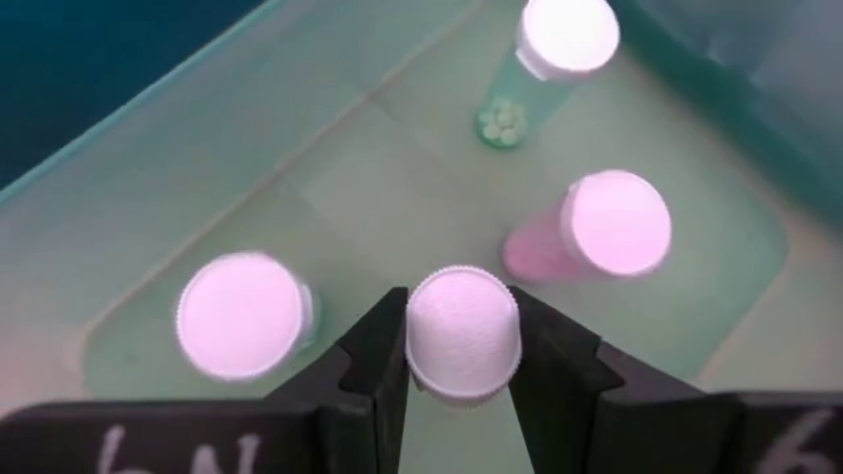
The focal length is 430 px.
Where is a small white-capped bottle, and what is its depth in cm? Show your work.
Location: (460, 333)
Edge pixels: (406, 338), (521, 330)
Size in pixels = √((521 - 406)² + (338 - 330)²) = 115 px
True size ≈ 2.3 cm
Distance from the camera = focal length · true size / size in pixels = 430 · 2.3 / 115 = 8.6 cm
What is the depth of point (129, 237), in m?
0.143
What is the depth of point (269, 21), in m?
0.161
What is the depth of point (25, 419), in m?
0.034
